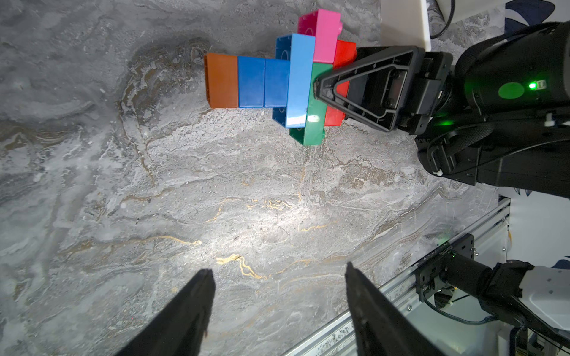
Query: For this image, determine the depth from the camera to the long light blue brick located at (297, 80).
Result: I'd say 0.160 metres.
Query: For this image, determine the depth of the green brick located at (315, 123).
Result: I'd say 0.181 metres.
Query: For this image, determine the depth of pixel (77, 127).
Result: I'd say 0.173 metres.
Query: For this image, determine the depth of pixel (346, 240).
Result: I'd say 0.316 metres.
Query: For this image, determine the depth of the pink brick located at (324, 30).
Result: I'd say 0.151 metres.
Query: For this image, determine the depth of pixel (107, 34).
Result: I'd say 0.174 metres.
